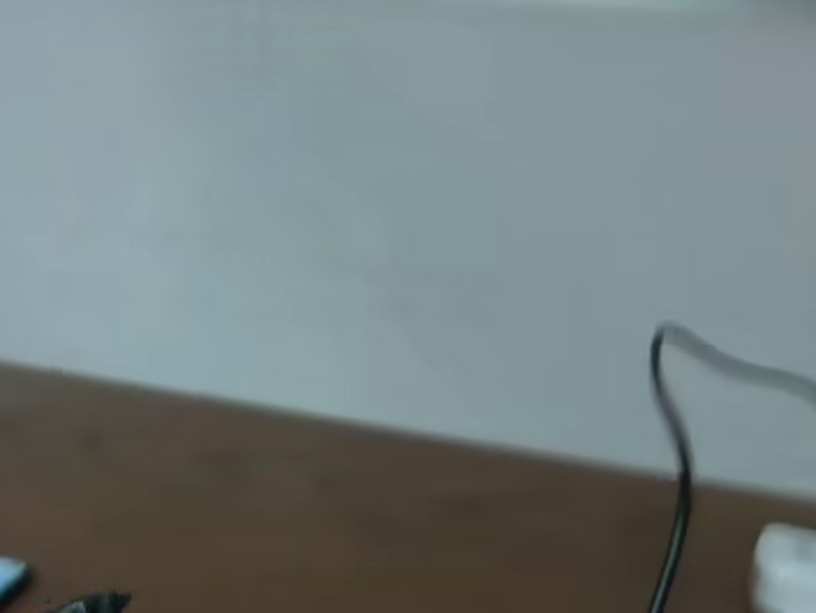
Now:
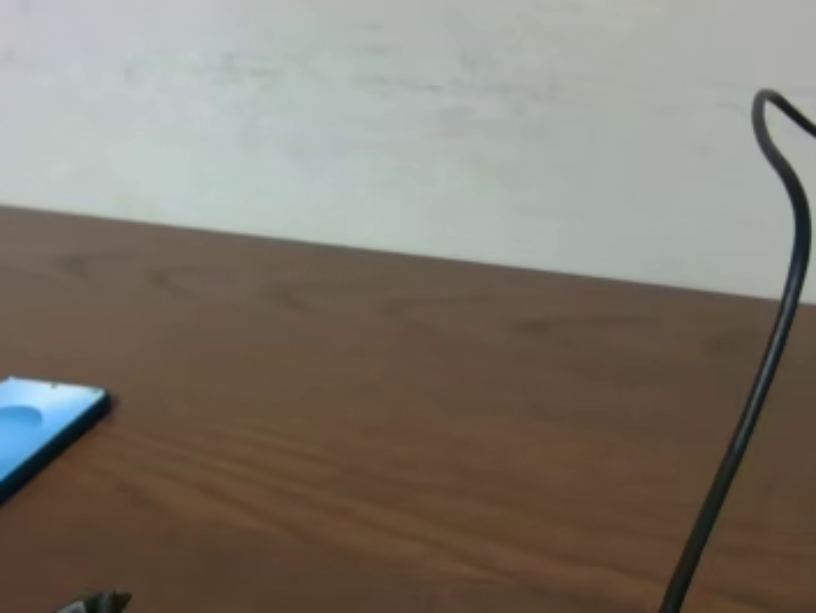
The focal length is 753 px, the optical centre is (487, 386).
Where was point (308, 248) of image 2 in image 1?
[245, 411]
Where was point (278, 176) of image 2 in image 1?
[221, 342]
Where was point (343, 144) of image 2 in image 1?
[286, 317]
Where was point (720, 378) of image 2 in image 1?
[633, 561]
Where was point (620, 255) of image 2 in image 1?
[544, 431]
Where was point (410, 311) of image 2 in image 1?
[341, 483]
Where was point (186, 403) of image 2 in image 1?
[109, 580]
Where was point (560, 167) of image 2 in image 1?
[490, 350]
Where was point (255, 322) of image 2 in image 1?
[187, 491]
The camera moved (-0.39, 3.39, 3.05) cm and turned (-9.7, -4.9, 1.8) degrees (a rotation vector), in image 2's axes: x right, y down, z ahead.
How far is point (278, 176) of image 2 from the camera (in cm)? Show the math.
Same point in image 1: (221, 342)
Lens distortion: small
With the camera's turn undone = (221, 342) rotated by (9.7, 4.9, -1.8) degrees = (283, 222)
Shift in y = 222 - 176 = 46 px
Pixels from centre = 222 - 386 = -164 px
Depth = (focal length · move down - pixels from centre · move ahead) / shift = (753 · 3.39 - (-164) · 3.05) / 46 = (2552.67 - (-500.2)) / 46 = 3052.87 / 46 = 66.4 cm
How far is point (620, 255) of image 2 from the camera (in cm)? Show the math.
Same point in image 1: (544, 431)
Lens distortion: small
With the camera's turn undone = (544, 431) rotated by (9.7, 4.9, -1.8) degrees = (609, 300)
Shift in y = 300 - 255 = 45 px
Pixels from centre = 300 - 386 = -86 px
Depth = (focal length · move down - pixels from centre · move ahead) / shift = (753 · 3.39 - (-86) · 3.05) / 45 = (2552.67 - (-262.3)) / 45 = 2814.97 / 45 = 62.6 cm
